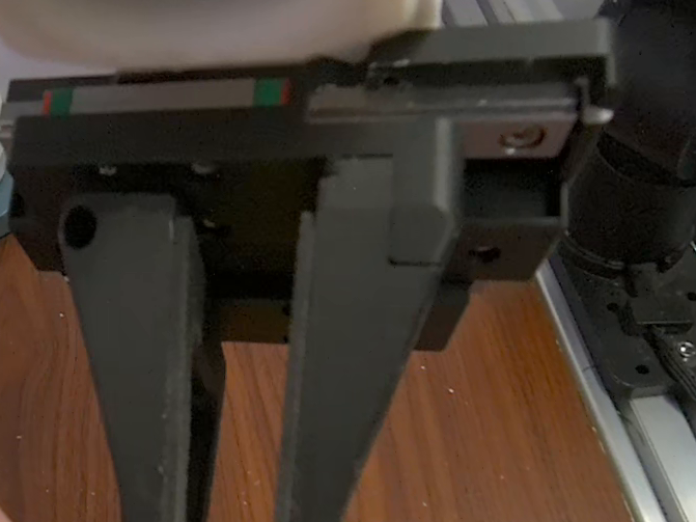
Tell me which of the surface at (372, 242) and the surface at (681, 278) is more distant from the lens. surface at (681, 278)
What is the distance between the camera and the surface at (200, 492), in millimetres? 126
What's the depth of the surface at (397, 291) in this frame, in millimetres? 115
